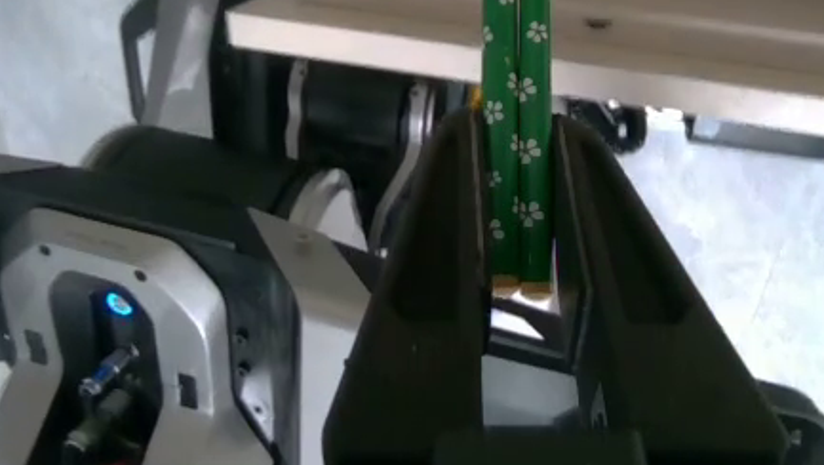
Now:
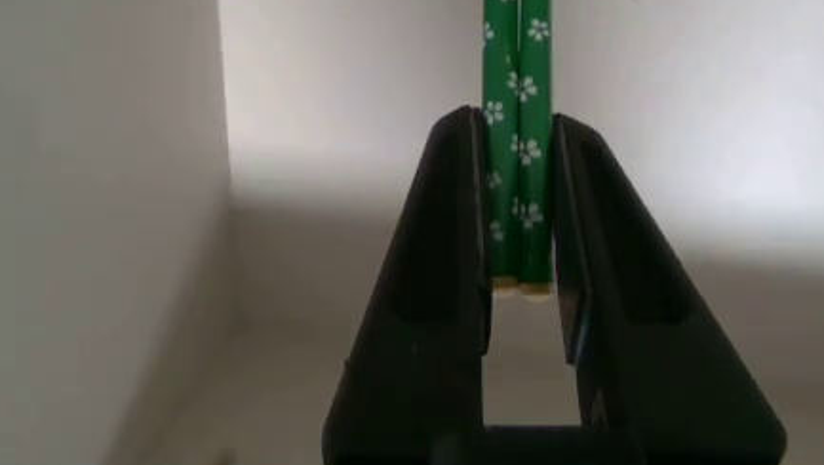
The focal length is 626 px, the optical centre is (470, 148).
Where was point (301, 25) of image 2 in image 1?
out of view
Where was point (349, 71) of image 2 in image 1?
out of view
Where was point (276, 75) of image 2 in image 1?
out of view
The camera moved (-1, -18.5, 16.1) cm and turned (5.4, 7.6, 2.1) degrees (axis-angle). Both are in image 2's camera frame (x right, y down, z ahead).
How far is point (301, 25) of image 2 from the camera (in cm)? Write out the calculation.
Match in image 1: out of view, so can't triangulate
Depth by eye ≈ 22.7 cm
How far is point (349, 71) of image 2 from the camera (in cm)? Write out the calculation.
Match in image 1: out of view, so can't triangulate
Depth by eye ≈ 23.4 cm
